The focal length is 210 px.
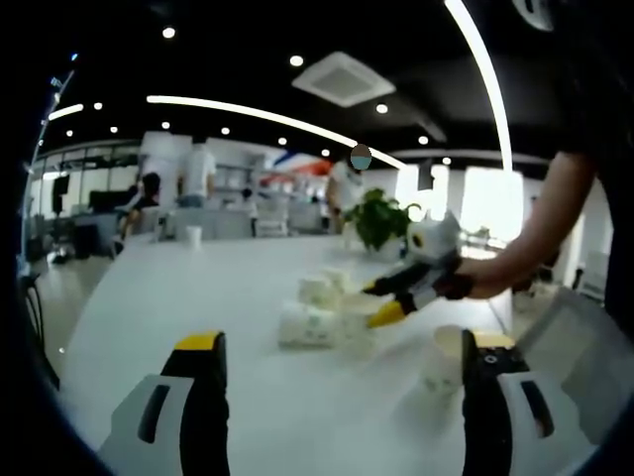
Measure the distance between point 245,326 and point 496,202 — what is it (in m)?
5.730

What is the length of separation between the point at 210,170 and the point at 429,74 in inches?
114.11

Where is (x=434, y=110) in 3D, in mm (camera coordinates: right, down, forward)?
(1653, -2287, 2838)

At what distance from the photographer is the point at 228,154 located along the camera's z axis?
4361 millimetres

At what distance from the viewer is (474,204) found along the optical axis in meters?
4.587

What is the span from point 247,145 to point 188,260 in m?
5.164

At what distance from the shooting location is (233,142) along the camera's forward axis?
4.393 metres

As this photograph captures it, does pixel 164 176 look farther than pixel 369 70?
Yes

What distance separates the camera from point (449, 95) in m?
2.259

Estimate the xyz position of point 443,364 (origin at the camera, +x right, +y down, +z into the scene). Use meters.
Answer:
(0.106, 0.122, 0.170)

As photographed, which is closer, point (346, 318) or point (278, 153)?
point (346, 318)

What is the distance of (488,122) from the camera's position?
8.432ft

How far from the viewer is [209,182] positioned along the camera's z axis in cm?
202.3

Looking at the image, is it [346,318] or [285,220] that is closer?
[346,318]

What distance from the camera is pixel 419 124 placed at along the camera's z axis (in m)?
3.540

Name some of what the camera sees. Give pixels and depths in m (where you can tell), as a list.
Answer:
- lone cup [193, 235]: 0.747 m
- grey bin [584, 357]
- bare table [198, 288]: 0.427 m
- single cup [446, 362]: 0.168 m
- potted plant [381, 218]: 0.834 m

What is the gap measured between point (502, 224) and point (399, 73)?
421.5cm

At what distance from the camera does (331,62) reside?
1591 mm
